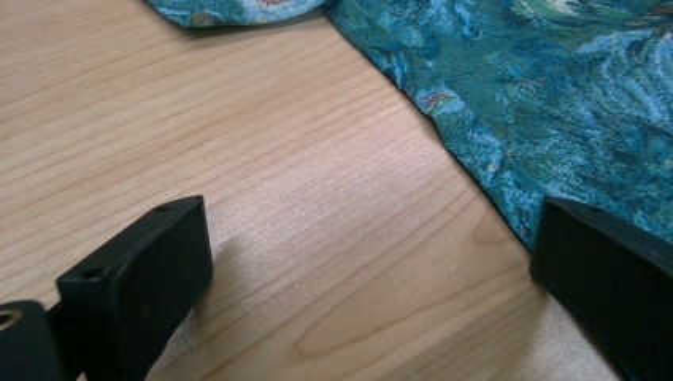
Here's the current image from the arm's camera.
What depth does the camera see the spot at pixel (351, 361) at?
[1] 4.2 cm
[2] 2.0 cm
[3] 8.6 cm
[3] 8.6 cm
How much distance separates the camera from the spot at pixel (192, 165)?
[1] 2.6 cm
[2] 23.2 cm
[3] 11.3 cm
[4] 5.5 cm
[3] 11.3 cm
How far into the scene is the spot at pixel (202, 203), counting from the camera?
[1] 5.8 cm
[2] 8.3 cm
[3] 4.0 cm
[2] 8.3 cm
What's the length of the vector from the spot at pixel (229, 367) to the spot at pixel (69, 100)?
[1] 7.3 cm
[2] 17.1 cm
[3] 11.2 cm
[3] 11.2 cm
Of the two, the spot at pixel (515, 27) and the spot at pixel (229, 367), which one is farther back?
[1] the spot at pixel (229, 367)
[2] the spot at pixel (515, 27)
[2] the spot at pixel (515, 27)
what is distance of the spot at pixel (69, 100) to the camera
[1] 3.9 cm
[2] 22.2 cm
[3] 12.5 cm
[4] 7.0 cm
[3] 12.5 cm
